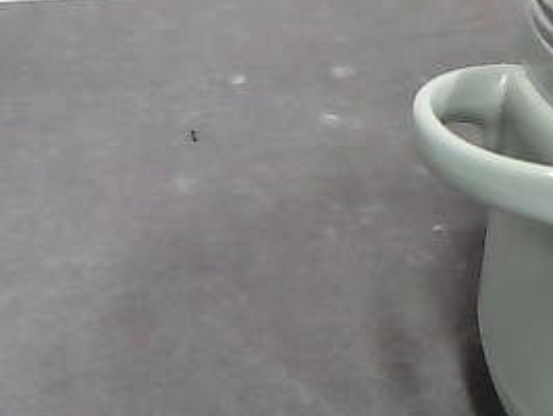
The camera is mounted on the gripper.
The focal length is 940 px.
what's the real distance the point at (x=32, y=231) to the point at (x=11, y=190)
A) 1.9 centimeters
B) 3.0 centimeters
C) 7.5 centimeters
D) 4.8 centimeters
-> D)
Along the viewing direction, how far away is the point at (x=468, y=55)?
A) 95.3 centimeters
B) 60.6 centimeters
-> B)
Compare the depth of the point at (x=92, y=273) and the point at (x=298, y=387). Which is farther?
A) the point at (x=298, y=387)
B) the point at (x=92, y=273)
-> B)
